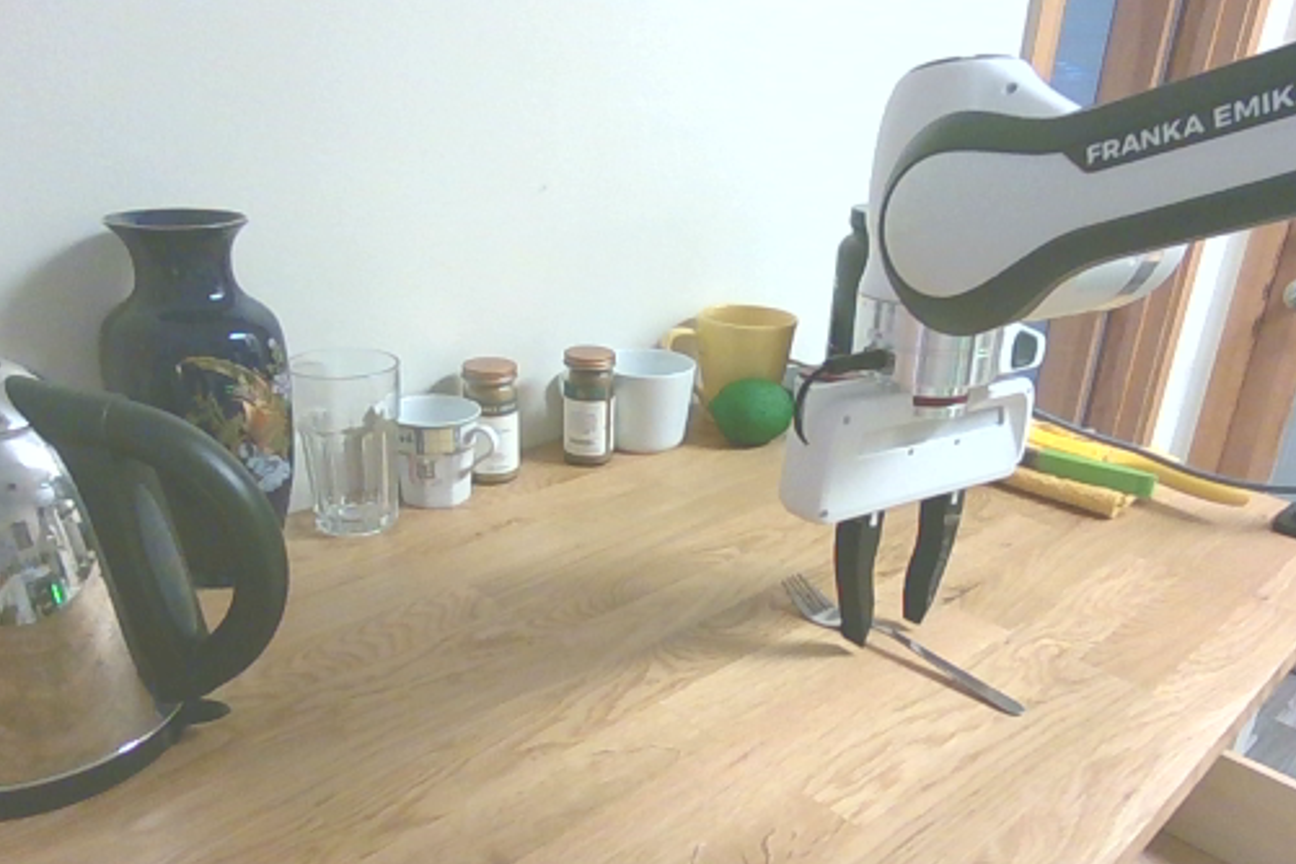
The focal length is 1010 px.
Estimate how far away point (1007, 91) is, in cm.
53.0
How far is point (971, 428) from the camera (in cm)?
64.8
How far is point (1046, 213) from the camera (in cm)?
42.4
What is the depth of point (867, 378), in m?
0.596
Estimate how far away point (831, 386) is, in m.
0.579
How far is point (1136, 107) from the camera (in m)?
0.396
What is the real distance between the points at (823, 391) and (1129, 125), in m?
0.217
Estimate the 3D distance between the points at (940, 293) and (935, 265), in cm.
1.4
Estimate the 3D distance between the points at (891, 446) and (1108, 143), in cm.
23.2
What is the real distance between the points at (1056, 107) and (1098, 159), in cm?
13.3
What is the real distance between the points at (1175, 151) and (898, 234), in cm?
11.9
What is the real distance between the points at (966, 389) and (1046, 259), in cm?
18.8
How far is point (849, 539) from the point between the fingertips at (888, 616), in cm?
8.6
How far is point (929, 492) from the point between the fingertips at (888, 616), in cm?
8.9
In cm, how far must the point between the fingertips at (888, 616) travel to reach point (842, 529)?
9.1
